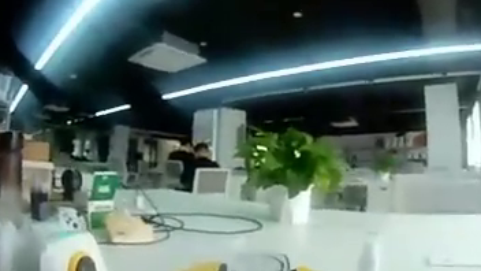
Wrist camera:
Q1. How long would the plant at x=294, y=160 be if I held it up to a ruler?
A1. I'd guess 306 mm.

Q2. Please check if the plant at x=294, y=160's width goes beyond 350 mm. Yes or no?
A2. No.

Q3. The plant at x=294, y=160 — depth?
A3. Roughly 883 mm.

